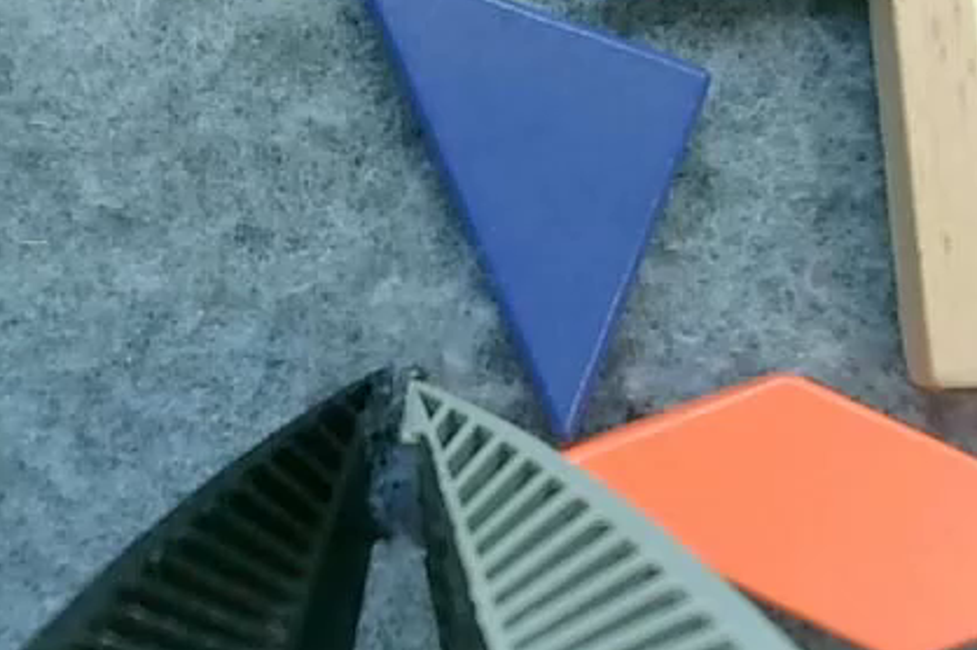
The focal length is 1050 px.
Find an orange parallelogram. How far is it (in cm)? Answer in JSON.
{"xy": [903, 543], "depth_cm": 11.9}
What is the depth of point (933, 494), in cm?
11.9
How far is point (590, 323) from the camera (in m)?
0.12
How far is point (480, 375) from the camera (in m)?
0.14
